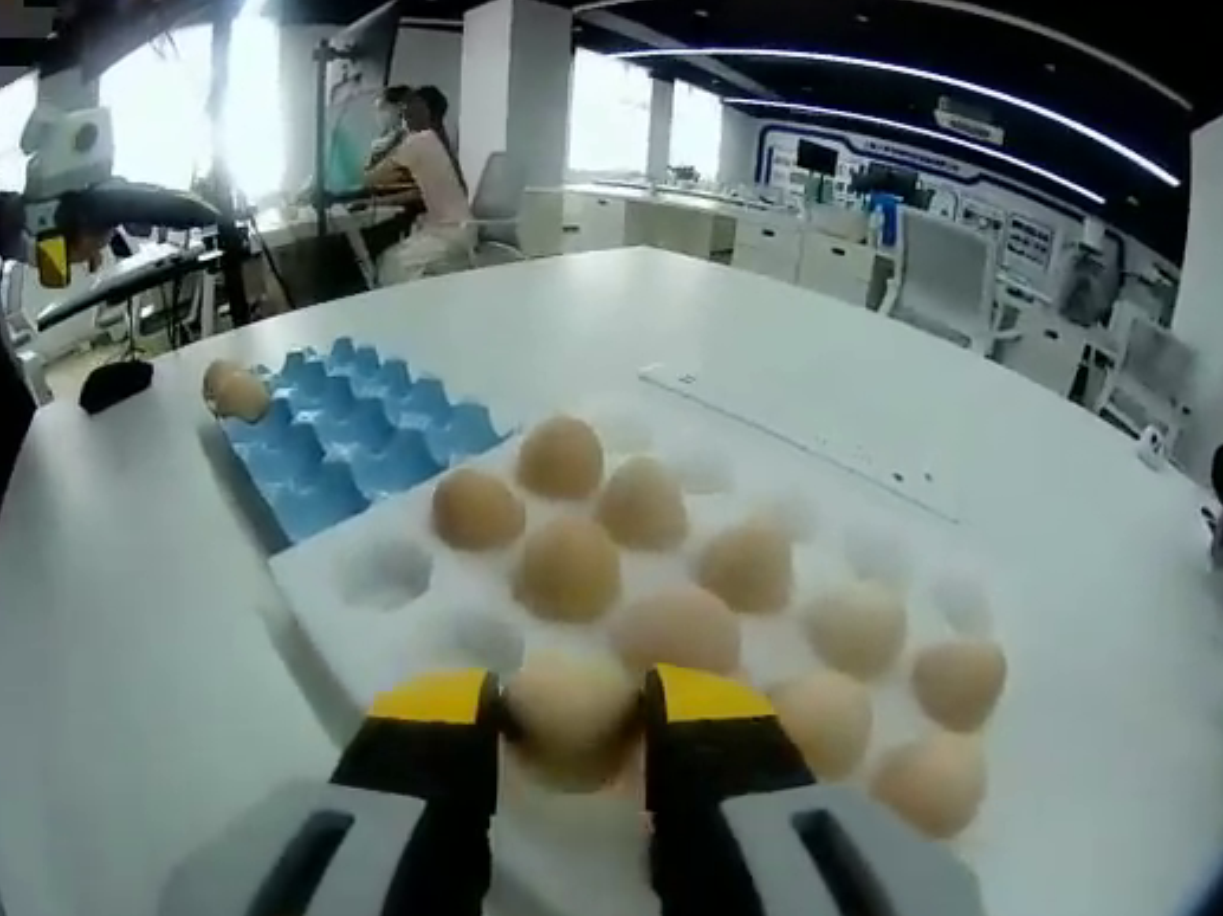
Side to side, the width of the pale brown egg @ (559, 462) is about 1.6 inches.
